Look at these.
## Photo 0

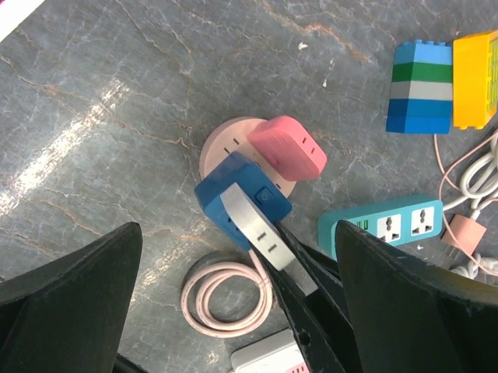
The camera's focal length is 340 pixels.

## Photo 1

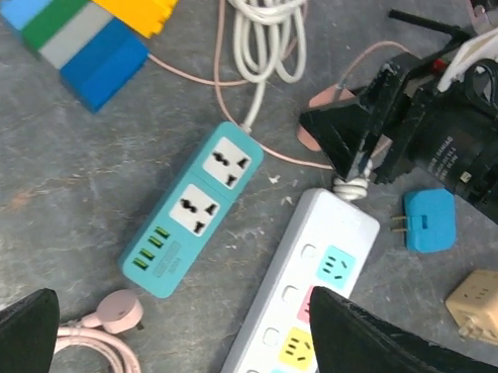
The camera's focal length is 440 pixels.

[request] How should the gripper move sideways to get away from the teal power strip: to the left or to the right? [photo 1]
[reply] right
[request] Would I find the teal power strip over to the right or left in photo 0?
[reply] right
